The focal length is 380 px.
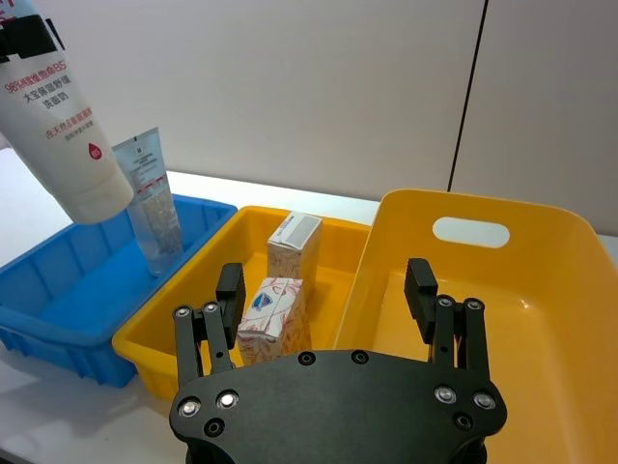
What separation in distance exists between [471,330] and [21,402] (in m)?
0.39

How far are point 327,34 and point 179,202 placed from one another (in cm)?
29.5

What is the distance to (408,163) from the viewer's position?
22.06 inches

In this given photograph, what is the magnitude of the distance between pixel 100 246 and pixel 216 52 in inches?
12.60

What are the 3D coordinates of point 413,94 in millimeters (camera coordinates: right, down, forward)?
(135, -178, 496)

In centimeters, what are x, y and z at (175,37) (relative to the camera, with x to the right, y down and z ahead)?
(-20.4, -29.0, 56.6)

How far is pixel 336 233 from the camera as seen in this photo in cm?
44.9

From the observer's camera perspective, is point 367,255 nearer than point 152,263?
Yes

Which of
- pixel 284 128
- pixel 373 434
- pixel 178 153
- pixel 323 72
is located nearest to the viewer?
pixel 373 434

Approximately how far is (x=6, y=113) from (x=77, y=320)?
0.27 metres

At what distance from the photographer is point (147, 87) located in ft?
2.07

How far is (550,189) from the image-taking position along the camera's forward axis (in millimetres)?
517

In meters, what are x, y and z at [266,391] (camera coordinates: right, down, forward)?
(-0.013, 0.047, 0.110)

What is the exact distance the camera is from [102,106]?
68.3 cm

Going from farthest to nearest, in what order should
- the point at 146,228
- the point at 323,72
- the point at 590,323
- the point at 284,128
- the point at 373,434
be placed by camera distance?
1. the point at 284,128
2. the point at 323,72
3. the point at 146,228
4. the point at 590,323
5. the point at 373,434

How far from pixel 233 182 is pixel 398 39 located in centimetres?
36.0

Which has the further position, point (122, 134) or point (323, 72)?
point (122, 134)

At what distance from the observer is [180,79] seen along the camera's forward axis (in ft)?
1.98

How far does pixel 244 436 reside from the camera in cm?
9.9

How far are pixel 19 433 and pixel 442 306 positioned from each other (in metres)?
0.37

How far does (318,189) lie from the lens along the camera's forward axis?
0.65 m

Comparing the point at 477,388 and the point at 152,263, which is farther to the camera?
the point at 152,263

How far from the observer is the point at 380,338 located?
391 millimetres
